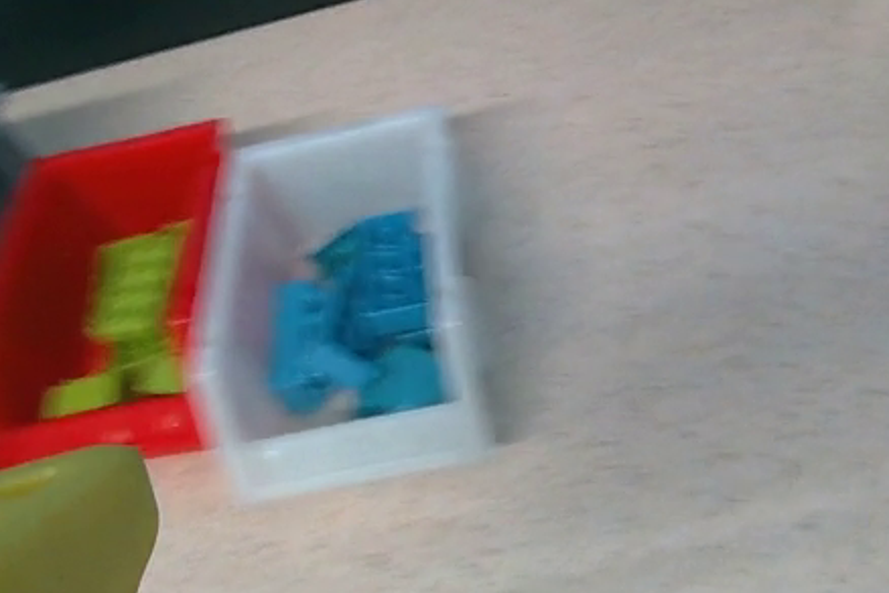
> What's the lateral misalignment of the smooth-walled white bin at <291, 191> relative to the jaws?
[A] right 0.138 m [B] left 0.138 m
B
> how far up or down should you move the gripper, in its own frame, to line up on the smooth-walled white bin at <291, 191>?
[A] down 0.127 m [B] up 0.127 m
A
